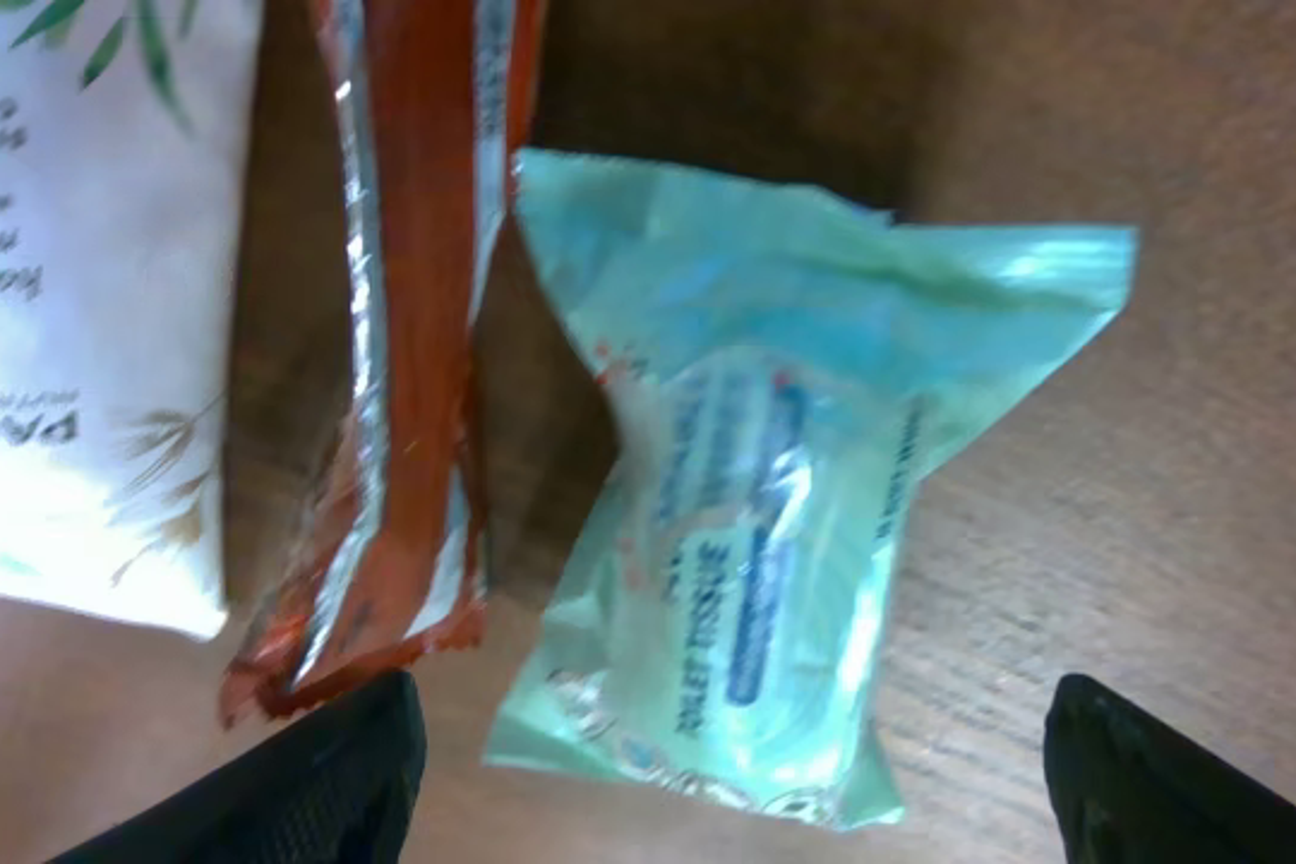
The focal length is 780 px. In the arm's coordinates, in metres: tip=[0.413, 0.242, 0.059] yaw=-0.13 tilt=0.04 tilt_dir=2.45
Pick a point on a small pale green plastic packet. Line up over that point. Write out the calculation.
Small pale green plastic packet: pixel (814, 339)
Where the gripper would land: (732, 642)
Gap right in the image: about 0.011 m
Gap up in the image: about 0.040 m
Image right, in the arm's axes = (cos(yaw), sin(yaw)) = (cos(-0.13), sin(-0.13)) = (0.992, -0.130)
Image up, in the arm's axes = (-sin(yaw), cos(yaw)) = (0.130, 0.992)
Move = gap right * image right + gap up * image up = 0.011 * (0.992, -0.130) + 0.040 * (0.130, 0.992) = (0.016, 0.038) m
Goal = tip + move = (0.413, 0.242) + (0.016, 0.038) = (0.429, 0.280) m
Length of the move = sqrt(0.016^2 + 0.038^2) = 0.041 m
Lined up already (within 0.02 m)? 0.041 >= 0.02, so no
